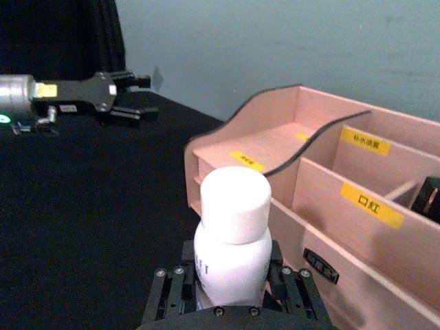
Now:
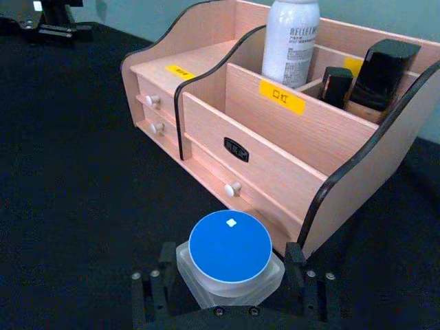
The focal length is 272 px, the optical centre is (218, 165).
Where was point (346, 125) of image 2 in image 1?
out of view
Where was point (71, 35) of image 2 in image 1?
[139, 117]
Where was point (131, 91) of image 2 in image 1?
[191, 173]
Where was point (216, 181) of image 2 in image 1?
hidden
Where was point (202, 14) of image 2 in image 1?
[266, 101]
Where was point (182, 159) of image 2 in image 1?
hidden
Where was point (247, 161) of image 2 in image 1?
[335, 282]
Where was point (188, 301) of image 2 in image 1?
out of view
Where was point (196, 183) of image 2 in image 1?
hidden
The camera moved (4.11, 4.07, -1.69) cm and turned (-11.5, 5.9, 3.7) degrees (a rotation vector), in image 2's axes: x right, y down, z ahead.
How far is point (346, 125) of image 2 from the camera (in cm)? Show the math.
In image 1: out of view, so can't triangulate
Estimated depth ~ 20.2 cm
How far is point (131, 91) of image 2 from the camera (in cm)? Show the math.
In image 1: (191, 173)
Lens distortion: small
Corrected for the turn = (191, 173) rotated by (11.5, -5.9, -3.7) degrees = (160, 120)
Shift in x = 160 - 131 = 29 px
Pixels from centre = 160 - 218 = -58 px
Depth = (focal length * move right - pixels from centre * move ahead) / shift = (272 * 4.11 - (-58) * (-1.69)) / 29 = (1117.92 - 98.02) / 29 = 1019.9 / 29 = 35.2 cm
